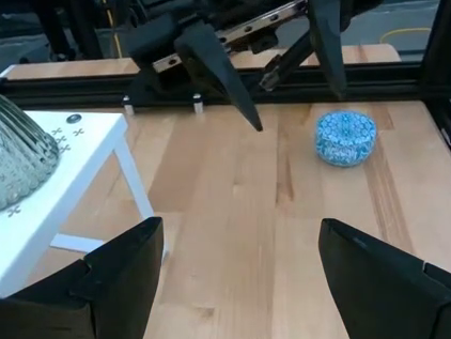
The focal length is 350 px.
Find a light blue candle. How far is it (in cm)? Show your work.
Location: (346, 137)
Edges: (315, 139), (375, 139)
Size in pixels = 375 − 315 = 60 px
True size ≈ 6.0 cm
Distance from the camera = focal length × true size ÷ size in pixels = 350 × 6.0 ÷ 60 = 35.0 cm
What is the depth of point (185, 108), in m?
0.516
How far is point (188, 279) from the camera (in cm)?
30.3
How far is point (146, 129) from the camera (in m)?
0.487
